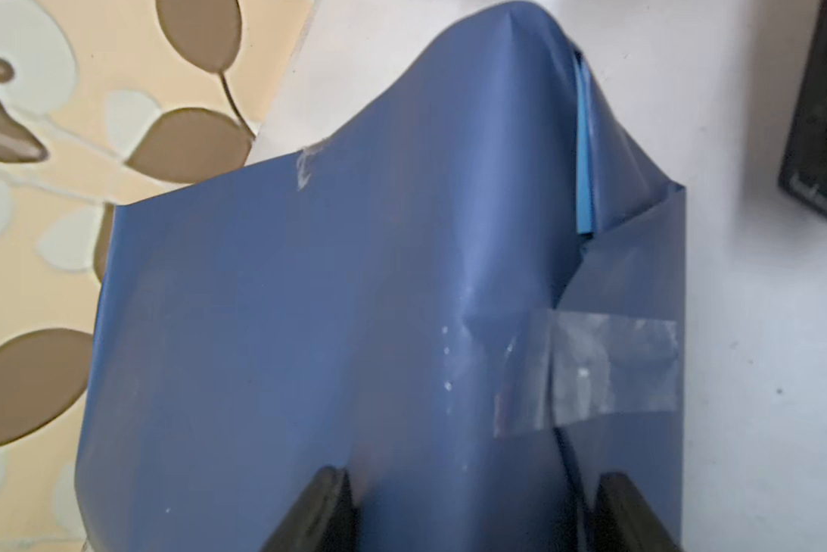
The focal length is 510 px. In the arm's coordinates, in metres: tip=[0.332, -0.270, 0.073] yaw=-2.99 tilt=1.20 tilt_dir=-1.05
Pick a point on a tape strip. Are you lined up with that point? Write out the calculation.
Tape strip: at (593, 366)
Going straight down, the gripper lands at: (474, 509)
Offset right in the image ≈ 0.026 m
Offset up in the image ≈ 0.020 m
Image right, in the arm's axes = (cos(yaw), sin(yaw)) = (cos(-2.99), sin(-2.99)) = (-0.989, -0.151)
Image up, in the arm's axes = (-sin(yaw), cos(yaw)) = (0.151, -0.989)
Move = offset right × image right + offset up × image up = 0.026 × (-0.989, -0.151) + 0.020 × (0.151, -0.989) = (-0.023, -0.024) m
Target = tip + move = (0.332, -0.270) + (-0.023, -0.024) = (0.309, -0.294) m
Distance to move = √((-0.023)² + (-0.024)²) = 0.033 m
Lined up (within 0.02 m)? 0.033 ≥ 0.02, so no
